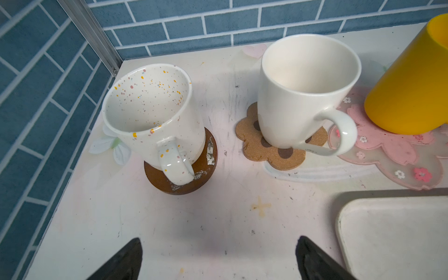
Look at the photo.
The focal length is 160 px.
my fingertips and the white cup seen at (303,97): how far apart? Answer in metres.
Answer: Approx. 0.117 m.
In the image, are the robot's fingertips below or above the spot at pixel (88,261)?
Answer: Above.
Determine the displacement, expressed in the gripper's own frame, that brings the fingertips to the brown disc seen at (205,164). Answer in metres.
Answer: Left: 0.019 m, down: 0.028 m, forward: 0.120 m.
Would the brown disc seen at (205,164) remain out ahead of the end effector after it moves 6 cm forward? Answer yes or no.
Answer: Yes.
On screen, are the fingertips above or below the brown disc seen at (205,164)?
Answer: Below.
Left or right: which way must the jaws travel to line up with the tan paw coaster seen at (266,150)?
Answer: Right.
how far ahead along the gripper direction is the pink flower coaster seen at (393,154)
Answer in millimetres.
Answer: Approx. 115 mm.
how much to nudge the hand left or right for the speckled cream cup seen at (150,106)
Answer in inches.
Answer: Left: 3.5 in.
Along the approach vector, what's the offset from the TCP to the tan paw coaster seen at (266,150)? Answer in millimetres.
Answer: Approx. 135 mm.
